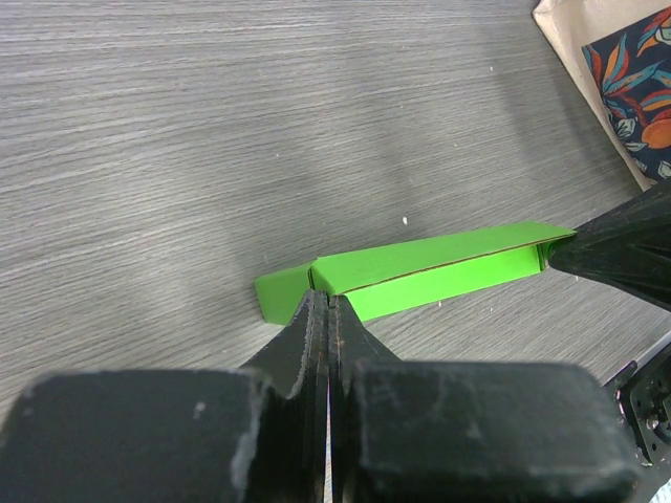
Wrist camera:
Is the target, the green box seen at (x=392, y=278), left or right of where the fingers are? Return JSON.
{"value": "right"}

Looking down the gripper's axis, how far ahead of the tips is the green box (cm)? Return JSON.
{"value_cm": 0.7}

